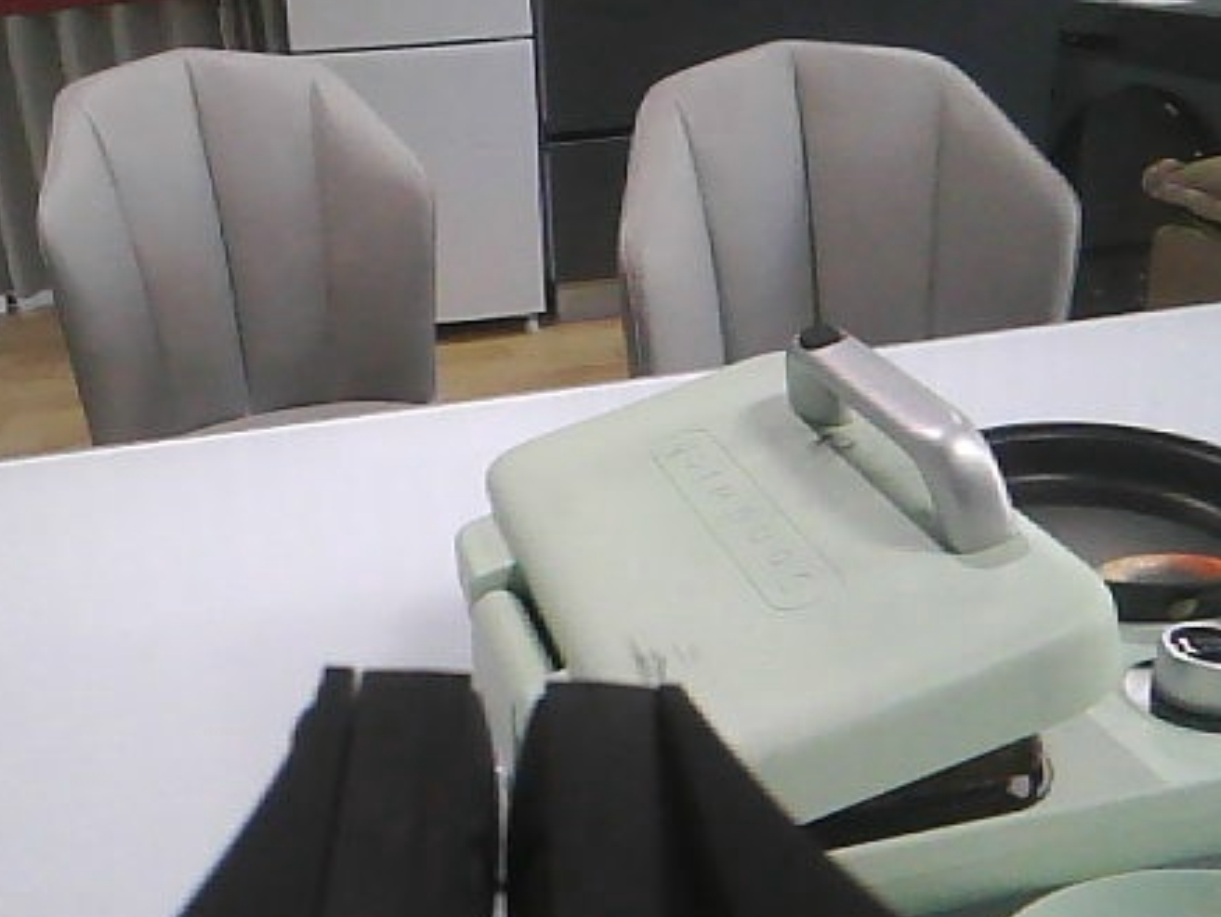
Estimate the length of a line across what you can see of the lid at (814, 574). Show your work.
Physical span ≈ 15.6 cm
Endpoints: (567, 671), (1003, 501)
Apparent span = √((1003 − 567)² + (671 − 501)²) = 468 px
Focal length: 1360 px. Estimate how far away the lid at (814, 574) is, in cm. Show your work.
Depth = focal length × physical span ÷ apparent span = 1360 × 15.6 ÷ 468 = 45.3 cm
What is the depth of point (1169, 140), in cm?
211.1
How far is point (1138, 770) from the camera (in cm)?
45.1
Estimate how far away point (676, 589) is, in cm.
48.3
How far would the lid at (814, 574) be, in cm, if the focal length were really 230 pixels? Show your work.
Depth = focal length × physical span ÷ apparent span = 230 × 15.6 ÷ 468 = 7.7 cm
